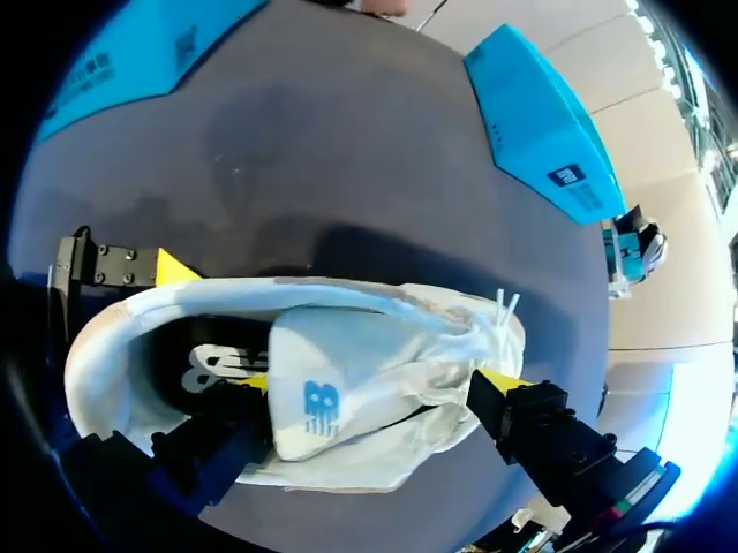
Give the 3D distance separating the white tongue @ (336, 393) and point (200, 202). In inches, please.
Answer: About 6 inches.
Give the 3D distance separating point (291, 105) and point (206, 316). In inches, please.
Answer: About 8 inches.
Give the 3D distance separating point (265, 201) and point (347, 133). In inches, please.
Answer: About 4 inches.
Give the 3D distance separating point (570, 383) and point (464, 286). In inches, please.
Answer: About 15 inches.
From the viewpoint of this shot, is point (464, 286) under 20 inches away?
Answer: Yes.
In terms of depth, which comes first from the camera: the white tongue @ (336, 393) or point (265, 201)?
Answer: The white tongue @ (336, 393).
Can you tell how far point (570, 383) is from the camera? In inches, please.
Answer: About 14 inches.
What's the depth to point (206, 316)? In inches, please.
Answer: About 4 inches.
